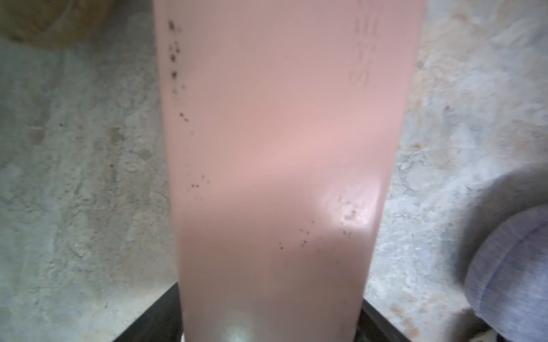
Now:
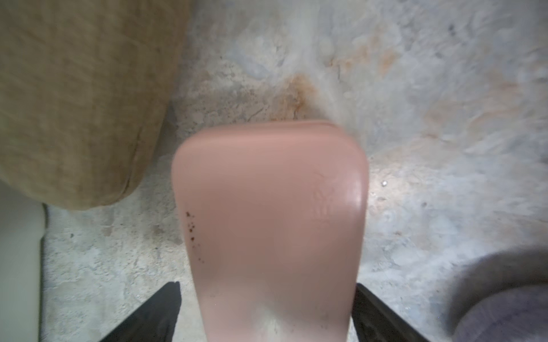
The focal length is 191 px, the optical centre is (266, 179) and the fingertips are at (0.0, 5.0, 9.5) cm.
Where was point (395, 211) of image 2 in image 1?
[417, 116]
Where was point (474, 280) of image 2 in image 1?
[486, 209]
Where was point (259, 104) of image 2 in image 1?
out of view
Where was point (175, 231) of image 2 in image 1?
[141, 138]
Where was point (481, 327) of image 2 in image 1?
[505, 249]
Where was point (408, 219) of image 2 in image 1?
[429, 127]
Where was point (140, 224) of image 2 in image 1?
[90, 126]
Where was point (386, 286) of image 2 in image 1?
[398, 219]
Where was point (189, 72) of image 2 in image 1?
out of view
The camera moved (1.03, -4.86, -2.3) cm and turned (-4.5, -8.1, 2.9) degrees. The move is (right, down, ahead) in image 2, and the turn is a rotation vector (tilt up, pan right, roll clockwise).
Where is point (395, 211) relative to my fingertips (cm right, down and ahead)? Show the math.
In image 1: (417, 116)
Lens distortion: small
With the camera's turn undone = (417, 116) rotated by (4.5, 8.1, -2.9) degrees = (469, 79)
Parallax in y = 79 − 211 = -132 px
Pixels from centre = 79 − 179 = -100 px
Depth = (focal length × move down − pixels from centre × move ahead) / parallax = (191 × (-4.86) − (-100) × (-2.3)) / (-132) = (-928.26 − 230) / (-132) = -1158.26 / (-132) = 8.8 cm
Right of the camera = (x − centre x) × depth / focal length = (395 − 266) × 8.8 / 191 = 5.9 cm
Down from the camera = (y − centre y) × depth / focal length = (211 − 179) × 8.8 / 191 = 1.5 cm
Offset = (right, down, depth) − fingertips = (5.9, 1.5, 8.8) − (0.0, 5.0, 9.5) = (5.9, -3.5, -0.7) cm
If I closed now, would that point be between the fingertips? no
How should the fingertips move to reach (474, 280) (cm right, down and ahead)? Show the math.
In image 1: (486, 209)
Lens distortion: small
With the camera's turn undone = (486, 209) rotated by (4.5, 8.1, -2.9) degrees = (560, 184)
Parallax in y = 184 − 280 = -96 px
Pixels from centre = 184 − 179 = 5 px
Depth = (focal length × move down − pixels from centre × move ahead) / parallax = (191 × (-4.86) − 5 × (-2.3)) / (-96) = (-928.26 − (-11.5)) / (-96) = -916.76 / (-96) = 9.5 cm
Right of the camera ≈ 10.4 cm
Down from the camera ≈ 4.7 cm
Offset = (right, down, depth) − fingertips = (10.4, 4.7, 9.5) − (0.0, 5.0, 9.5) = (10.4, -0.3, 0.0) cm
If I closed now, would that point be between the fingertips? no
